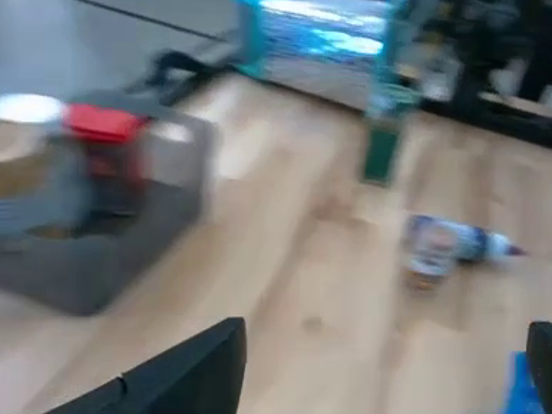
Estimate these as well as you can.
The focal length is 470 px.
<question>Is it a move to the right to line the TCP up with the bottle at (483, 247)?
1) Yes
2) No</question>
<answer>1) Yes</answer>
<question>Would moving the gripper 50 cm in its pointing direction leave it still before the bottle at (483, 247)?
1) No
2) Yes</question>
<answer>1) No</answer>
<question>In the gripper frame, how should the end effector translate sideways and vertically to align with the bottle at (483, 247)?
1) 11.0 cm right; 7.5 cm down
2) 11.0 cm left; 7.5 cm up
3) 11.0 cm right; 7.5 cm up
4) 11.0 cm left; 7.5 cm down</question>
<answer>1) 11.0 cm right; 7.5 cm down</answer>
